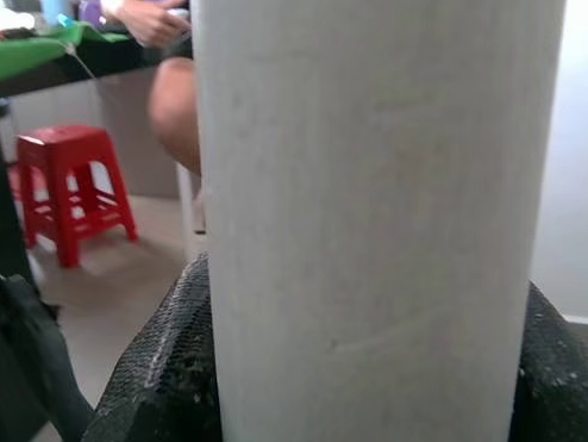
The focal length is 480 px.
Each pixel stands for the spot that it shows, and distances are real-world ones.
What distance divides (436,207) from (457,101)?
0.45 inches

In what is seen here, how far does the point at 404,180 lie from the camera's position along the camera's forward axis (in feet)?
0.169

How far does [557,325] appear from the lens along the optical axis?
2.64 inches

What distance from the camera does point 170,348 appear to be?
0.063 metres

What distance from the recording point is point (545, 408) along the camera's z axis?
0.059 metres

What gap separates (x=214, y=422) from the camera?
2.45 inches

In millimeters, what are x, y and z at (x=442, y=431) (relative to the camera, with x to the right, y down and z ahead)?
(17, 24, 56)

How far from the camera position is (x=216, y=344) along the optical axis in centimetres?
6.2

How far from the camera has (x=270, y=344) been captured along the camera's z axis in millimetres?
54

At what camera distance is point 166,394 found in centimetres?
5.9

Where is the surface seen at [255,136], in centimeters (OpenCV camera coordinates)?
(-0.4, -0.9, 5.3)

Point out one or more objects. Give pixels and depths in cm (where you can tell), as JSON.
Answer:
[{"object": "red stool", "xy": [69, 184]}, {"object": "green-covered worktop", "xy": [4, 53]}, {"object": "seated person", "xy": [160, 22]}, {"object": "white table leg", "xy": [379, 178], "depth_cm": 5.1}]

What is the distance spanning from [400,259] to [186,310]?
0.032 m

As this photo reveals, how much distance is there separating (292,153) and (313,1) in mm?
15

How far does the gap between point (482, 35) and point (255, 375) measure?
0.044 meters
